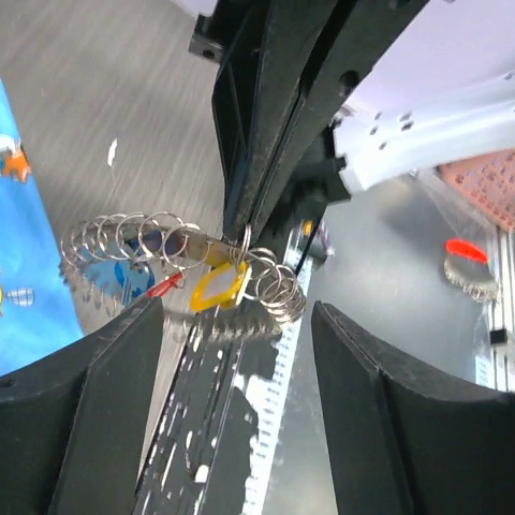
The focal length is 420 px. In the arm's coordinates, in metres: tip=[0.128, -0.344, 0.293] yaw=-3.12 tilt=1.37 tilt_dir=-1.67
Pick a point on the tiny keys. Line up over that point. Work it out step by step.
Tiny keys: pixel (218, 288)
Where the gripper would land: (84, 399)
Gap right in the image ≈ 0.015 m
Gap up in the image ≈ 0.026 m
Image right, in the arm's axes = (cos(yaw), sin(yaw)) = (cos(-3.12), sin(-3.12)) = (-1.000, -0.022)
Image up, in the arm's axes = (-sin(yaw), cos(yaw)) = (0.022, -1.000)
Move = gap right * image right + gap up * image up = 0.015 * (-1.000, -0.022) + 0.026 * (0.022, -1.000) = (-0.014, -0.026) m
Target = tip + move = (0.128, -0.344) + (-0.014, -0.026) = (0.114, -0.370) m
Distance to move = sqrt((-0.014)^2 + (-0.026)^2) = 0.030 m
Lined up before the move (within 0.02 m)? 0.030 >= 0.02, so no
